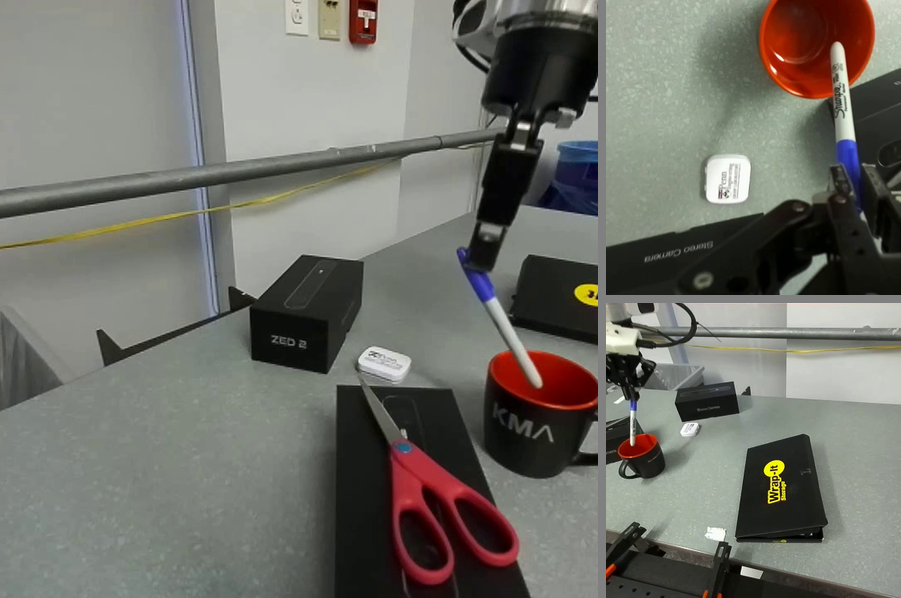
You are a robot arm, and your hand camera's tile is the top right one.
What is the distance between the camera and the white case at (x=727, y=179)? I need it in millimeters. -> 338 mm
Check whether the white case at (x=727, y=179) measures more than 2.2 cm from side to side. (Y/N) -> Y
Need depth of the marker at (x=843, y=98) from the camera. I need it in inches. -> 7.8 in
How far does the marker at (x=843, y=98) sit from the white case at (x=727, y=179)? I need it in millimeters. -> 190 mm
